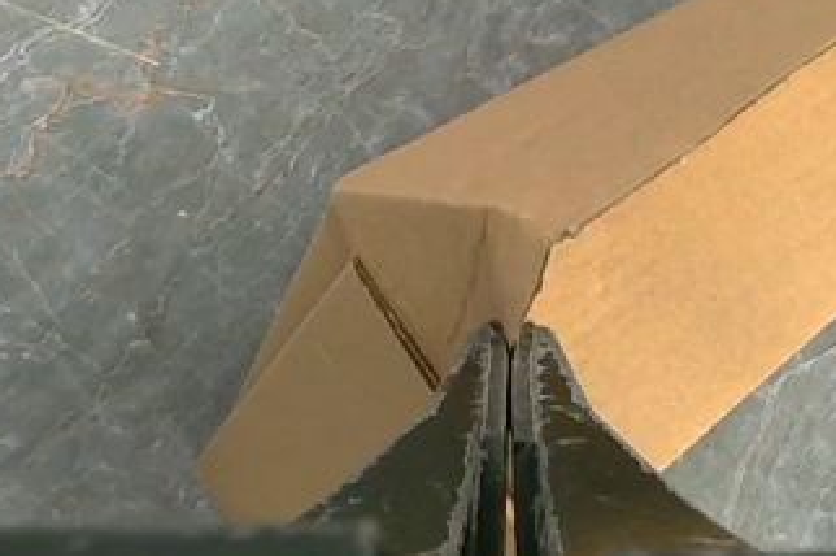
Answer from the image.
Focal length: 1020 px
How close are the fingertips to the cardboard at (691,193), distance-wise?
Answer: 0.076 metres
